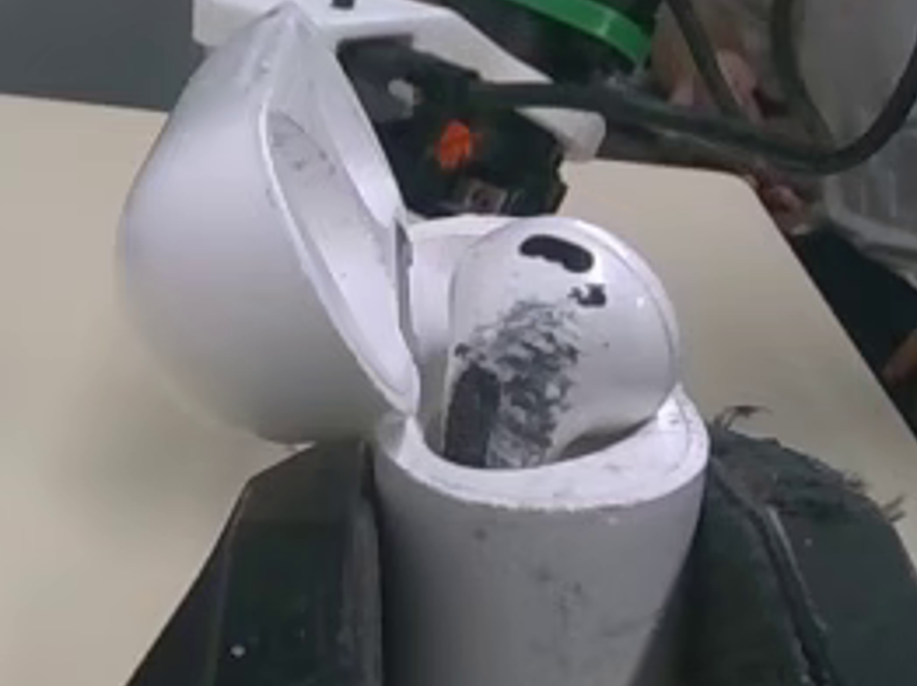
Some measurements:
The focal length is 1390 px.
Prompt: Range to the earbud (metres)? Leave out the unit.
Response: 0.08

